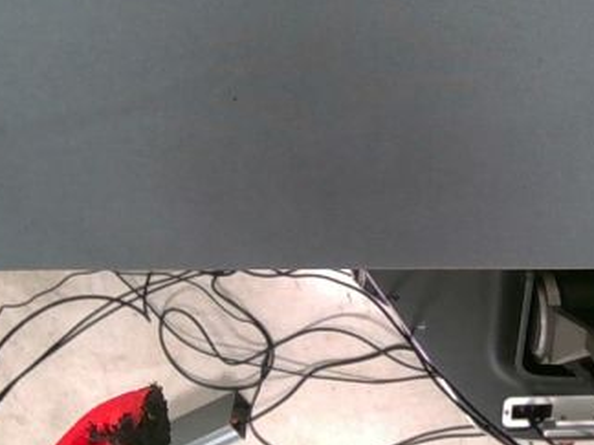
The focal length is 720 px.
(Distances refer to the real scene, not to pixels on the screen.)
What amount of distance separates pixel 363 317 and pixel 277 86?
1.16 metres

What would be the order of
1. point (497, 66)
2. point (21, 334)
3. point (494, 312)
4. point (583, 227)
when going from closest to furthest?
1. point (497, 66)
2. point (583, 227)
3. point (494, 312)
4. point (21, 334)

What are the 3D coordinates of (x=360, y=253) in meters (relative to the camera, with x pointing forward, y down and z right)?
(0.257, 0.011, 0.023)

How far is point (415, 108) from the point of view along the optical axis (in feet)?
0.76

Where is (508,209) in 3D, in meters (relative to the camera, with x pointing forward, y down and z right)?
(0.245, -0.004, 0.074)

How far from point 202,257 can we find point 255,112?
0.194 feet

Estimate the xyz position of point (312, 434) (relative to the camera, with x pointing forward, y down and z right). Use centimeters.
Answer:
(151.7, 45.7, 3.5)

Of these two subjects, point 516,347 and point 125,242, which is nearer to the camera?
point 125,242

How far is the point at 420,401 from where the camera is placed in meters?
1.46

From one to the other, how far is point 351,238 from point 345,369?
1.21 m

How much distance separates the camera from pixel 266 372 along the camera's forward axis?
1.44 meters

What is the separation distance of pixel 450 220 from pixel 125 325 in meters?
1.23

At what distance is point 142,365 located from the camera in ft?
4.74

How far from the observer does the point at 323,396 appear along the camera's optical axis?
57.56 inches

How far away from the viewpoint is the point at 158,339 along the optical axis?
1.41 meters

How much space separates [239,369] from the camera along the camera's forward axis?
1.44m

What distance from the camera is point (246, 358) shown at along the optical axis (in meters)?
1.42

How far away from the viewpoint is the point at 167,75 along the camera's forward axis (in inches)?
9.12

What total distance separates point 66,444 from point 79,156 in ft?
0.59

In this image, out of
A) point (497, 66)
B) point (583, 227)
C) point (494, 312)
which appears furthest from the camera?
point (494, 312)

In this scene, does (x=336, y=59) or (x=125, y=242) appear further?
(x=125, y=242)

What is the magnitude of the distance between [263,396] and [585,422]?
0.69 m

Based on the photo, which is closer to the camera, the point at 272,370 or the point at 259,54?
the point at 259,54
